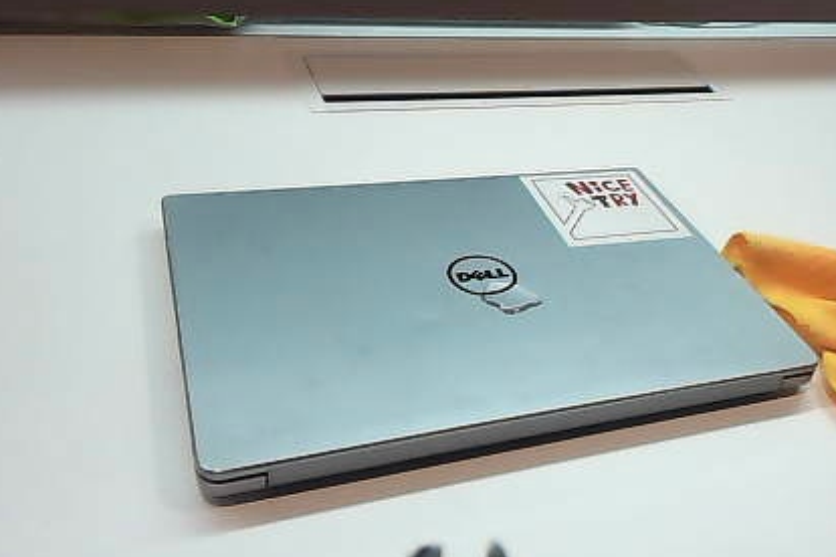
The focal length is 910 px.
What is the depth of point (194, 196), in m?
0.547
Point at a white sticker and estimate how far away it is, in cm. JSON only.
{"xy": [590, 204], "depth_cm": 61.4}
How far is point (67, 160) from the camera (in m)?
0.597
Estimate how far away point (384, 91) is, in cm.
76.1
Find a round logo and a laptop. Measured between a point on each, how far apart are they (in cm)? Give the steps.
Round logo: pixel (479, 273), depth ≈ 52.5 cm
Laptop: pixel (370, 325), depth ≈ 47.1 cm
Difference across the image ≈ 5.7 cm
Depth difference = 52.5 − 47.1 = 5.4 cm
Distance = √(difference across the image² + depth difference²) = √(5.7² + 5.4²) = 7.9 cm
